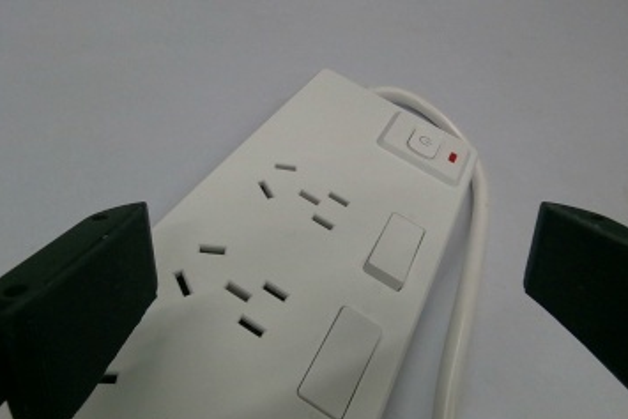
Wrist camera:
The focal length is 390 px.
> How far should the jaws open to grab the switch located at (388, 262)? Tell me briefly.
Best guess: 1.4 centimeters.
